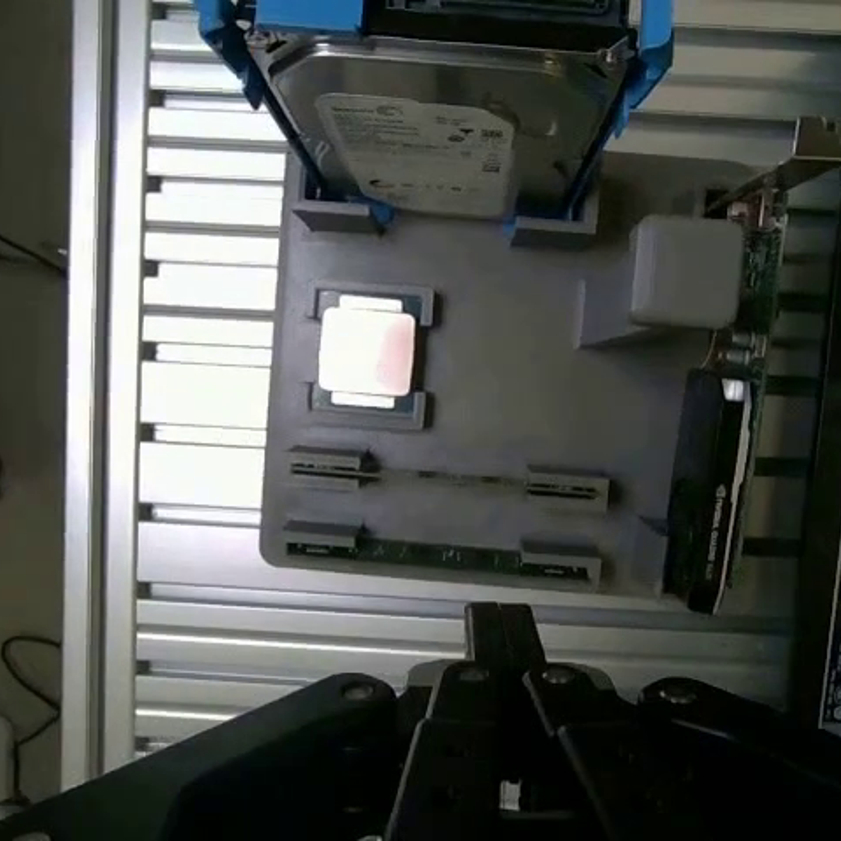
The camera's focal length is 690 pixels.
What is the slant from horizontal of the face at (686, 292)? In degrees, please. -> 3°.
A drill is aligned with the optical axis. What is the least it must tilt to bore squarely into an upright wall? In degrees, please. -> 85°.
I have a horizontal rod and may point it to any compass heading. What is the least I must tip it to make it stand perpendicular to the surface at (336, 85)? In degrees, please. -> 3°.
